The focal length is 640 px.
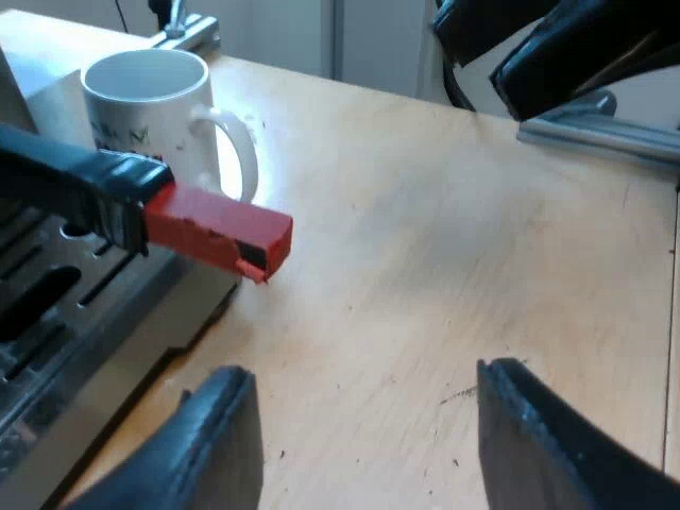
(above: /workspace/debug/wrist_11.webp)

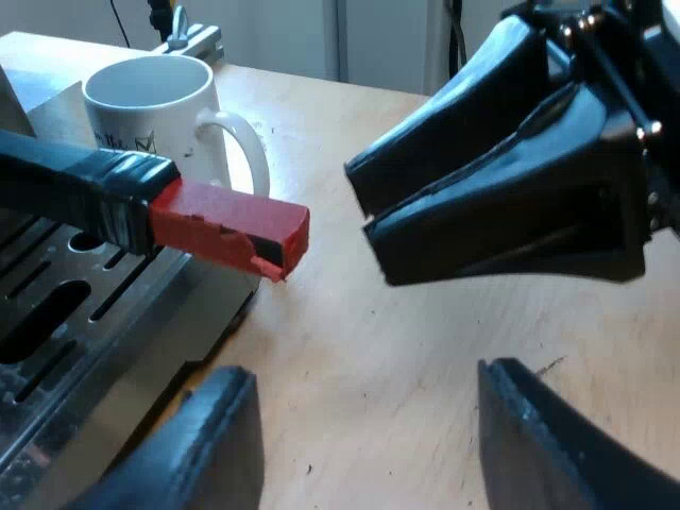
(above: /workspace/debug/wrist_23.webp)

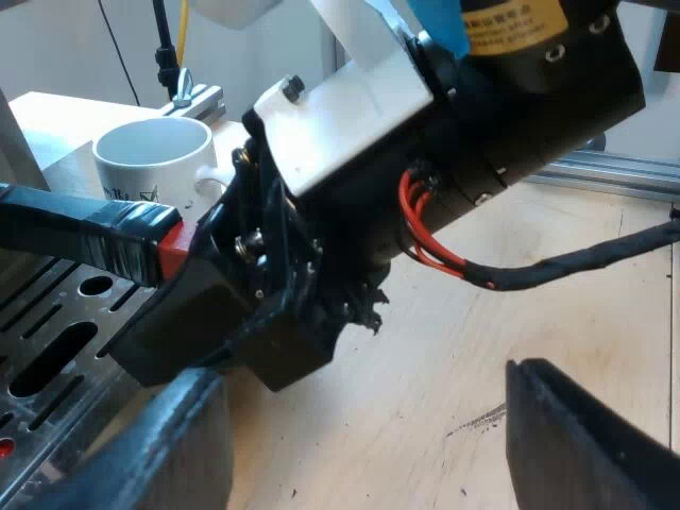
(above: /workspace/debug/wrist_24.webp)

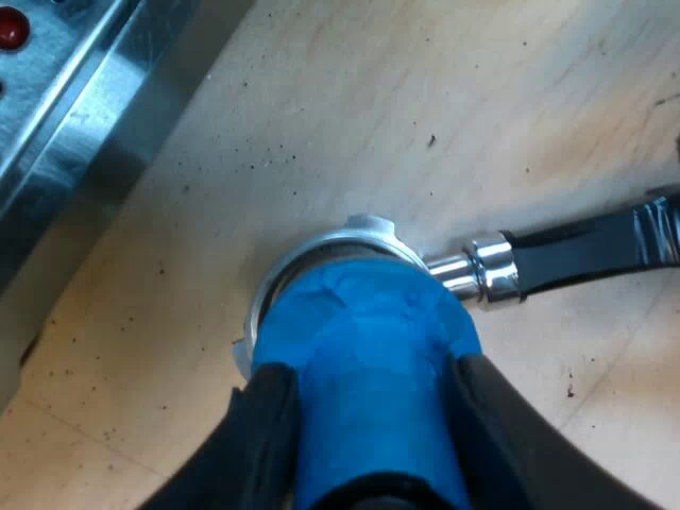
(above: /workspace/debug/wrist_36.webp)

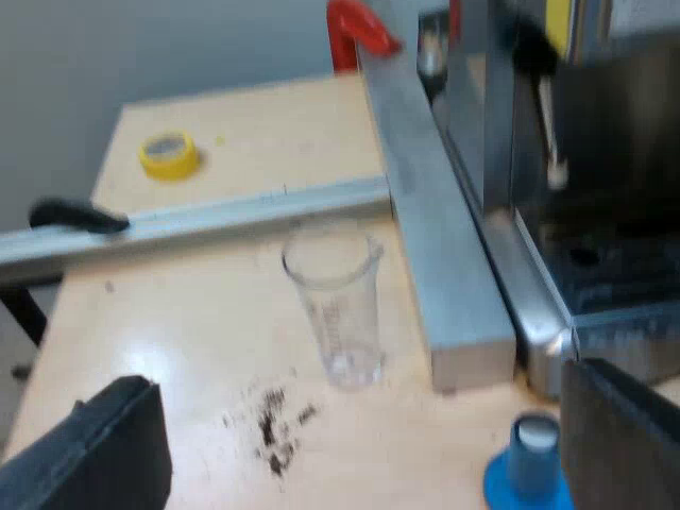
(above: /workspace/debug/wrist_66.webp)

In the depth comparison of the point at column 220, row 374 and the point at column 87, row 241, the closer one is the point at column 220, row 374.
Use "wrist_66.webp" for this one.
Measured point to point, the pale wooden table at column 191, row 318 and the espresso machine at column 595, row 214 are 11.7 in apart.
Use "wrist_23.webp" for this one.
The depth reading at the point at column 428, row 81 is 49.2 in.
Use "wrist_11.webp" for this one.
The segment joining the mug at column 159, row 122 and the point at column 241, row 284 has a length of 4.3 in.
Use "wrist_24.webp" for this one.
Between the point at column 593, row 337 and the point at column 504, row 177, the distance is 9.6 in.
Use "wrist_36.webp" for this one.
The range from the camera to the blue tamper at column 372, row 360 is 4.1 in.
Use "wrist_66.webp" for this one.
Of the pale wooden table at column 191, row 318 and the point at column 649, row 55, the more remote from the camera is the pale wooden table at column 191, row 318.
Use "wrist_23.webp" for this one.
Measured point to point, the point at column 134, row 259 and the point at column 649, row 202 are 9.6 in apart.
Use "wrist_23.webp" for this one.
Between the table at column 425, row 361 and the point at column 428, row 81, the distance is 39.4 in.
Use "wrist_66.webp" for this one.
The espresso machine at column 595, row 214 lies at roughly 17.0 in from the camera.
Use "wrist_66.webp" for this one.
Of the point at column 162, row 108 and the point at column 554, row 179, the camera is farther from the point at column 162, row 108.
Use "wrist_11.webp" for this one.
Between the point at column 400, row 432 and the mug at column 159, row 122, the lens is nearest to the point at column 400, row 432.
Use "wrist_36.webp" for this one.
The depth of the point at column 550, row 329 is 9.3 in.
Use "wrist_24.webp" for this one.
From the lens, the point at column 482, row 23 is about 6.6 in away.
